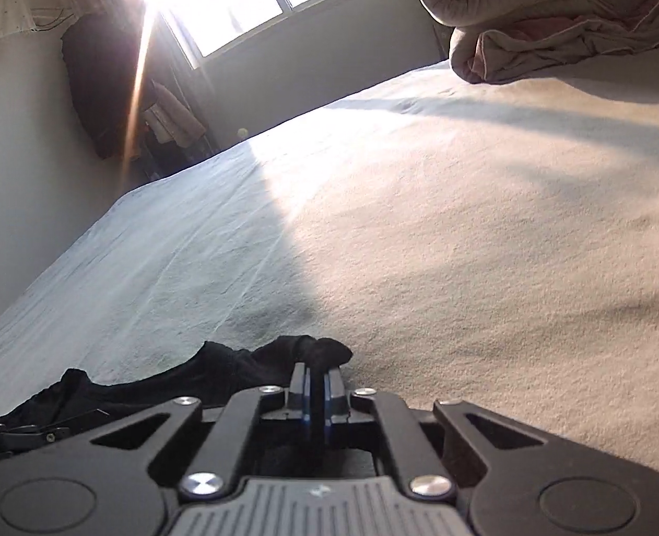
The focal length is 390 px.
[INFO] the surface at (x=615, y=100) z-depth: 29 centimetres
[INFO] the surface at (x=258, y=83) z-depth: 214 centimetres
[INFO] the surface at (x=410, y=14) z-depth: 175 centimetres
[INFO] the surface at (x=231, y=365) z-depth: 21 centimetres
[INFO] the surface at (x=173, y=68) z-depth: 210 centimetres
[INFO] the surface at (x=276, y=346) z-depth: 21 centimetres
